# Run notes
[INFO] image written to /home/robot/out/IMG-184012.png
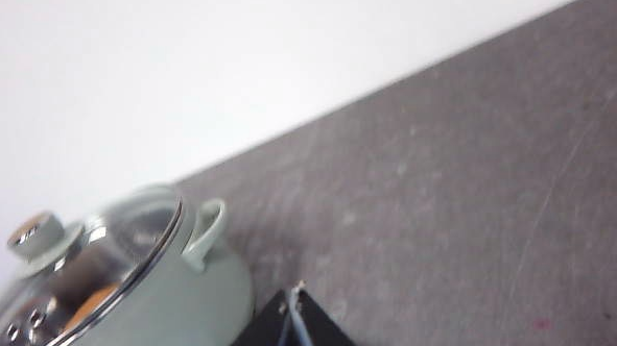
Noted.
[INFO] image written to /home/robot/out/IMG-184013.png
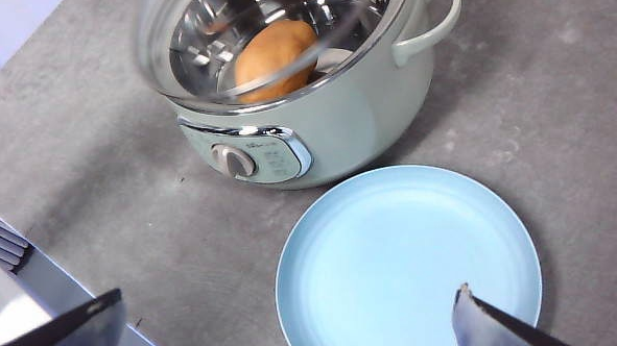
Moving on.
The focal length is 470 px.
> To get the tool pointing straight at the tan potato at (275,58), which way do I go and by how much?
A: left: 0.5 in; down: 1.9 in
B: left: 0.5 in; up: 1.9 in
B
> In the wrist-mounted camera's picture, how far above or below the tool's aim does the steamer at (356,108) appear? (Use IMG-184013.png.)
up: 0.6 in
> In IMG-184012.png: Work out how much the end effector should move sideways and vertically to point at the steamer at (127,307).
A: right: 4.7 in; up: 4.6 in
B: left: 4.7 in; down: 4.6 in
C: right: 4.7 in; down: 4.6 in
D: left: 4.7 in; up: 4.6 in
B
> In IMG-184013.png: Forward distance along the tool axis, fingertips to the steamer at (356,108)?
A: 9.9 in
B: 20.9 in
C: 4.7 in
A
